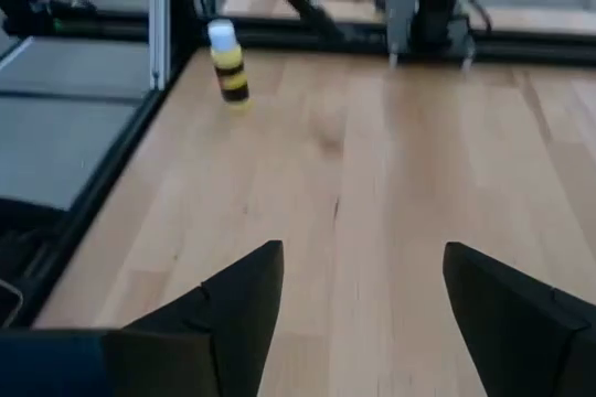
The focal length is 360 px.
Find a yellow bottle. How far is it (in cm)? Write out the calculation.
Pixel: (226, 51)
Endpoints: (215, 67), (243, 60)
Size in the image = √((243 - 215)² + (67 - 60)²) = 29 px
Real size ≈ 3.2 cm
Depth = focal length × real size / size in the image = 360 × 3.2 / 29 = 39.7 cm
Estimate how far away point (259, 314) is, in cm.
8.1
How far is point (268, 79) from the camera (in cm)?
49.5
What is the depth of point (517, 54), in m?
0.521
